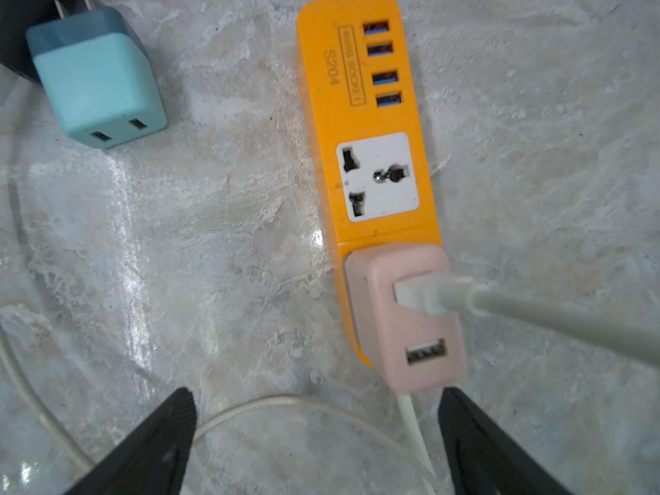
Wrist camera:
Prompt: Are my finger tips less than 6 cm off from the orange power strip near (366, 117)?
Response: nope

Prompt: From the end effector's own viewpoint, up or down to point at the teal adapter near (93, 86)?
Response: up

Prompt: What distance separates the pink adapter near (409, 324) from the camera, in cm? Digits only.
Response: 8.5

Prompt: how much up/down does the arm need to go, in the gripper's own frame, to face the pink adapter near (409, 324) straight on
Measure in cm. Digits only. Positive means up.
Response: +2.9

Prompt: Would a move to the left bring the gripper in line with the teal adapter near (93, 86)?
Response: yep

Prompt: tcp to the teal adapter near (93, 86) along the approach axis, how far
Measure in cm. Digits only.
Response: 7.5

